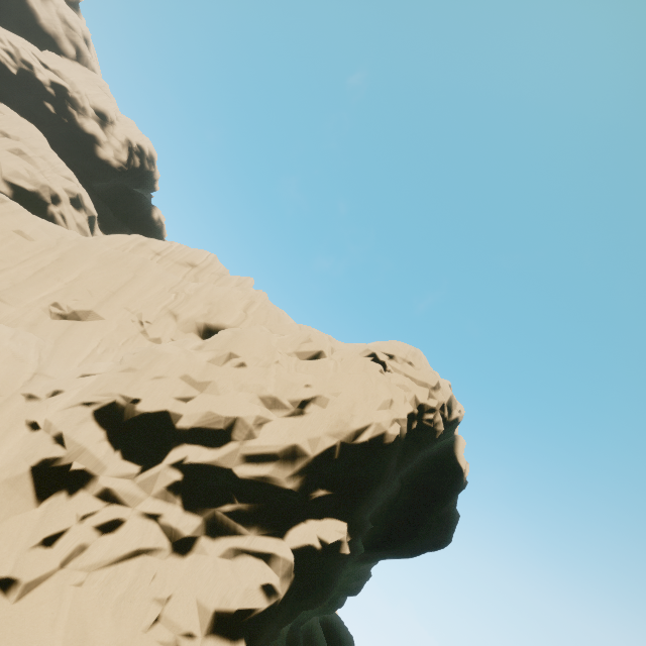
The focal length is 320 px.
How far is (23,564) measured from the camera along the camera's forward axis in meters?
8.73

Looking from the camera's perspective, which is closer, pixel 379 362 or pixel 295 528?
pixel 295 528

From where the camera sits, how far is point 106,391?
1179cm

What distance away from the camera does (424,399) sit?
54.6 ft

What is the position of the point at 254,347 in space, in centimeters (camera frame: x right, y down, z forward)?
(-311, 113, 1476)

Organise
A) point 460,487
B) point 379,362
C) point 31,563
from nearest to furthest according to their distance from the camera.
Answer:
point 31,563 < point 379,362 < point 460,487

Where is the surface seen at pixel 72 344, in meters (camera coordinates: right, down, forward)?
(-12.52, 1.08, 16.12)

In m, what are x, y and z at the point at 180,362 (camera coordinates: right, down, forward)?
(-5.85, 1.63, 13.22)

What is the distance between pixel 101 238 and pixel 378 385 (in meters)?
29.2

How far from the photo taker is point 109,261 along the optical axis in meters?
23.8

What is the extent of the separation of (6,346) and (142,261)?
49.1ft

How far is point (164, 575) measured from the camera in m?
9.92

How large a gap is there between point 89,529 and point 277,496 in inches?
230

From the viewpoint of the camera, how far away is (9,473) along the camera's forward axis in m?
9.60

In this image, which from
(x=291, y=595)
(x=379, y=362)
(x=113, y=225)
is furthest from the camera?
(x=113, y=225)

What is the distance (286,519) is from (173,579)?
3775 mm

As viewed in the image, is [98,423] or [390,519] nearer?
[98,423]

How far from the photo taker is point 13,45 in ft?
193

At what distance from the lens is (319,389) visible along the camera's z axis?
530 inches

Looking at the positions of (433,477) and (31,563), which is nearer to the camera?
(31,563)

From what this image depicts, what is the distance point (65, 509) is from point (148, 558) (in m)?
3.05

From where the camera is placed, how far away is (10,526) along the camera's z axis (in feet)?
30.1

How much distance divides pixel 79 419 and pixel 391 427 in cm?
1134
